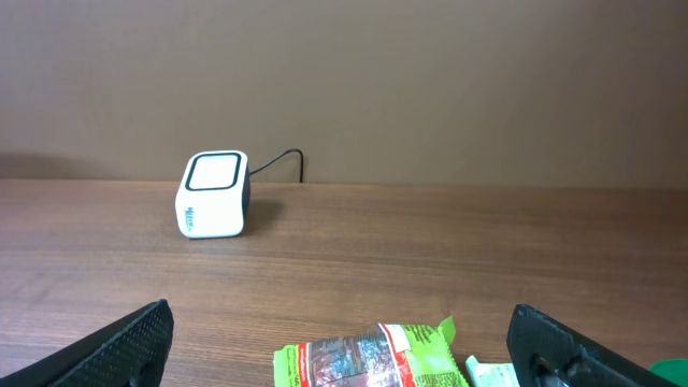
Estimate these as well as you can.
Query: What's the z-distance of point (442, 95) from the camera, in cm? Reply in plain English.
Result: Relative to the camera, point (442, 95) sits at a depth of 55.2 cm.
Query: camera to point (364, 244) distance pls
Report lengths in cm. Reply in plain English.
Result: The z-distance from the camera to point (364, 244) is 45.6 cm.
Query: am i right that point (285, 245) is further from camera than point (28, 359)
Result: Yes.
